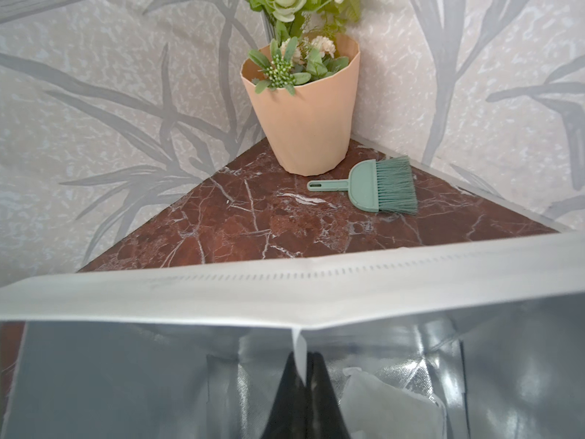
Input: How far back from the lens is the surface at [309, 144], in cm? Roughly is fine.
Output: ~43 cm
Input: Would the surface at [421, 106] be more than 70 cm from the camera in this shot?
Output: no
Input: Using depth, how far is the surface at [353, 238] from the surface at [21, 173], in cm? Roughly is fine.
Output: ~55 cm
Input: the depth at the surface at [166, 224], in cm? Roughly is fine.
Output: ~50 cm
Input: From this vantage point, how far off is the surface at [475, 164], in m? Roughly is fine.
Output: ~0.42 m
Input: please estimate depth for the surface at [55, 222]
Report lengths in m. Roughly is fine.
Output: ~0.48 m
